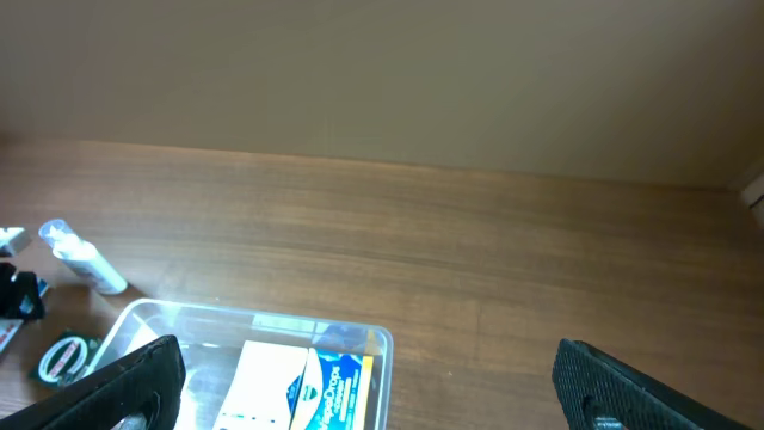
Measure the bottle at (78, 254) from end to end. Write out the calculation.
Real size ~ 13.6 cm
Edge pixels: (43, 224), (121, 291)
Size in pixels = sqrt((121 - 43)**2 + (291 - 224)**2) = 103 px
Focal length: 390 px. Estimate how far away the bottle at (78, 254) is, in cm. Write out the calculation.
Distance = focal length * real size / size in pixels = 390 * 13.6 / 103 = 51.5 cm
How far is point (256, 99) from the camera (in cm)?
69.6
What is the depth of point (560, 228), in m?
0.653
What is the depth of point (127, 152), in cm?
80.4
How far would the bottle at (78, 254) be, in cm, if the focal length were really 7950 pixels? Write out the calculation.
Distance = focal length * real size / size in pixels = 7950 * 13.6 / 103 = 1049.7 cm
